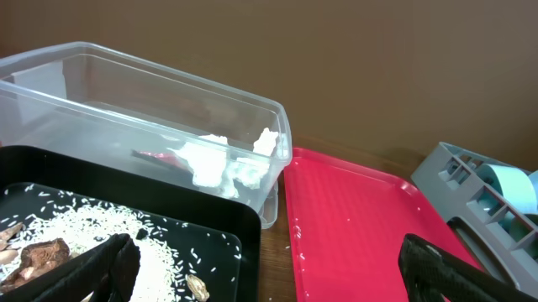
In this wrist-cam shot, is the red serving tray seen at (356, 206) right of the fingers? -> Yes.
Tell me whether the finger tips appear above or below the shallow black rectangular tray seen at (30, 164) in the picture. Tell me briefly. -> The finger tips appear below the shallow black rectangular tray seen at (30, 164) in the picture.
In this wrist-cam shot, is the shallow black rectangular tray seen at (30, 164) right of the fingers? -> No.
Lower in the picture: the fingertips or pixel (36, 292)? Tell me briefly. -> Pixel (36, 292) is lower in the picture.
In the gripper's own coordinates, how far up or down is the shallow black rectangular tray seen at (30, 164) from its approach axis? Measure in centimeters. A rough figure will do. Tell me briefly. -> It's 6 centimeters down.
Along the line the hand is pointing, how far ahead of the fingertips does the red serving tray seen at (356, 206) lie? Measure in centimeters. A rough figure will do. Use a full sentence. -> The approach depth from the fingertips to the red serving tray seen at (356, 206) is about 29 centimeters.
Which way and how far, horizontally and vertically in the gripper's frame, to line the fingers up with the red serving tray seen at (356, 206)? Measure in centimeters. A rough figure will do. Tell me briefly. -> You'd move 14 centimeters right and 21 centimeters down.
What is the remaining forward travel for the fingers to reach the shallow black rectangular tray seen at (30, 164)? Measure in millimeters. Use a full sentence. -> The remaining forward travel before the fingers are even with the shallow black rectangular tray seen at (30, 164) is 170 millimeters.
